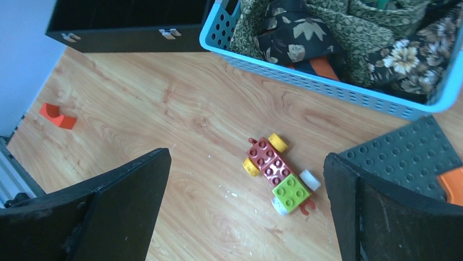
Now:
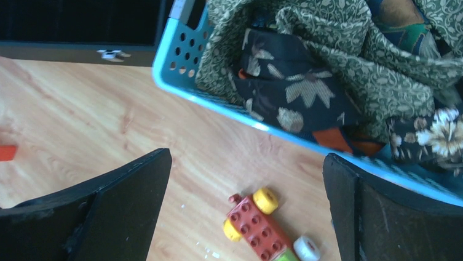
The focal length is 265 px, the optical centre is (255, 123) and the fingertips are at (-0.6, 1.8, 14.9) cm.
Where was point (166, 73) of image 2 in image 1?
[209, 40]
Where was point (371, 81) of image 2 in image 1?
[352, 31]
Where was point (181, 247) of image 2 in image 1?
[205, 190]
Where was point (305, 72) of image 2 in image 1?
[306, 17]
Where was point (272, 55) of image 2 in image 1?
[285, 9]
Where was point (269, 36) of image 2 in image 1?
out of view
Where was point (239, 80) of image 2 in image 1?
[262, 36]
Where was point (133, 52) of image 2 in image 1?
[184, 30]
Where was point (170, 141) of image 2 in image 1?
[202, 105]
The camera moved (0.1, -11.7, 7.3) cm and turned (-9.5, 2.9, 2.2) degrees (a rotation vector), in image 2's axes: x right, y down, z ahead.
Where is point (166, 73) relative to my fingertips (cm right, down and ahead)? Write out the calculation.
Same point in image 1: (209, 40)
Lens distortion: small
With the camera's turn undone = (209, 40) rotated by (9.5, -2.9, -2.2) degrees = (187, -10)
Disparity in y = -10 - 73 = -83 px
Pixels from centre = -10 - 123 = -133 px
Depth = (focal length × move down - pixels from centre × move ahead) / disparity = (265 × (-11.7) - (-133) × 7.3) / (-83) = (-3100.5 - (-970.9)) / (-83) = -2129.6 / (-83) = 25.7 cm
Right of the camera = (x - centre x) × depth / focal length = (166 - 255) × 25.7 / 265 = -8.6 cm
Down from the camera = (y - centre y) × depth / focal length = (73 - 123) × 25.7 / 265 = -4.8 cm
Offset = (right, down, depth) - fingertips = (-8.6, -4.8, 25.7) - (-0.6, 1.8, 14.9) = (-8.0, -6.6, 10.8) cm
Between the fingers? no
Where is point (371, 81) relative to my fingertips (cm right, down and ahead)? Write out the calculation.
Same point in image 1: (352, 31)
Lens distortion: small
With the camera's turn undone = (352, 31) rotated by (9.5, -2.9, -2.2) degrees = (339, -23)
Disparity in y = -23 - 81 = -104 px
Pixels from centre = -23 - 123 = -146 px
Depth = (focal length × move down - pixels from centre × move ahead) / disparity = (265 × (-11.7) - (-146) × 7.3) / (-104) = (-3100.5 - (-1065.8)) / (-104) = -2034.7 / (-104) = 19.6 cm
Right of the camera = (x - centre x) × depth / focal length = (371 - 255) × 19.6 / 265 = 8.6 cm
Down from the camera = (y - centre y) × depth / focal length = (81 - 123) × 19.6 / 265 = -3.1 cm
Offset = (right, down, depth) - fingertips = (8.6, -3.1, 19.6) - (-0.6, 1.8, 14.9) = (9.2, -4.9, 4.7) cm
Between the fingers? no
